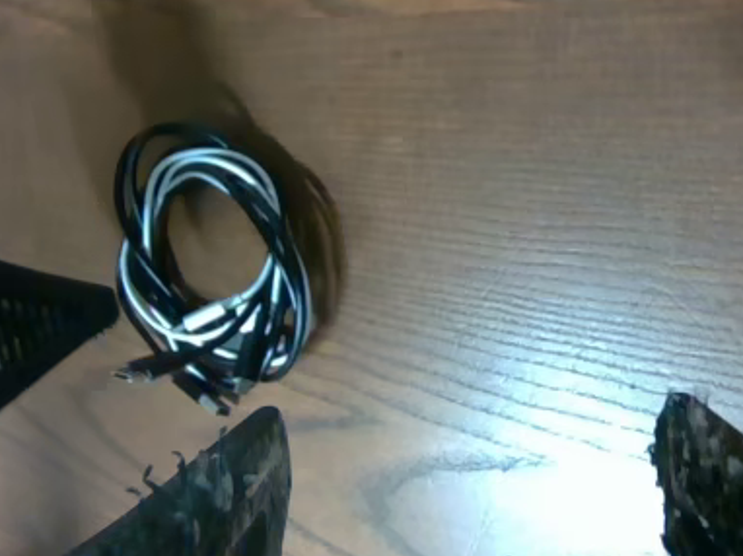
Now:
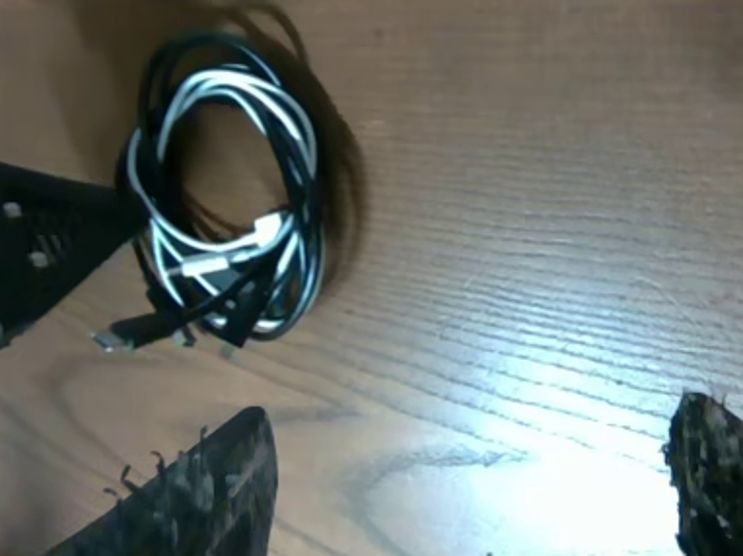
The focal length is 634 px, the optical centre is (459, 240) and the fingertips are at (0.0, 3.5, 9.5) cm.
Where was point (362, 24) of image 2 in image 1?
[382, 46]
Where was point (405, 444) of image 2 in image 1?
[425, 450]
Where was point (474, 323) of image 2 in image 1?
[491, 331]
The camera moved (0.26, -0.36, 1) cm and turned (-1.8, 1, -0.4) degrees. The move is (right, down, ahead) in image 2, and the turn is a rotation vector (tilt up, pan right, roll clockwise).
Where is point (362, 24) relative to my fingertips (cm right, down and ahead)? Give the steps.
Same point in image 1: (382, 46)
Lens distortion: small
With the camera's turn undone = (382, 46) rotated by (1.8, -1, 0.4) degrees = (371, 23)
Shift in x = 371 − 362 = 9 px, too small to triangulate
Estimated depth ≈ 25.5 cm
Right of the camera = (x − centre x) × depth ÷ focal length = (362 − 459) × 25.5 ÷ 634 = -3.9 cm
Down from the camera = (y − centre y) × depth ÷ focal length = (24 − 240) × 25.5 ÷ 634 = -8.7 cm
Offset = (right, down, depth) − fingertips = (-3.9, -8.7, 25.5) − (0.0, 3.5, 9.5) = (-3.9, -12.2, 16.0) cm
Between the fingers? no
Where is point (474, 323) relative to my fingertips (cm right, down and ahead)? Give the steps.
Same point in image 1: (491, 331)
Lens distortion: small
With the camera's turn undone = (491, 331) rotated by (1.8, -1, 0.4) degrees = (479, 311)
Shift in y = 311 − 323 = -12 px
Pixels from centre = 311 − 240 = 71 px
Depth = (focal length × move down − pixels from centre × move ahead) ÷ shift = (634 × (-0.36) − 71 × 1) ÷ (-12) = (-228.24 − 71) ÷ (-12) = -299.24 ÷ (-12) = 24.9 cm
Right of the camera = (x − centre x) × depth ÷ focal length = (474 − 459) × 24.9 ÷ 634 = 0.6 cm
Down from the camera = (y − centre y) × depth ÷ focal length = (323 − 240) × 24.9 ÷ 634 = 3.3 cm
Offset = (right, down, depth) − fingertips = (0.6, 3.3, 24.9) − (0.0, 3.5, 9.5) = (0.6, -0.2, 15.4) cm
Between the fingers? no
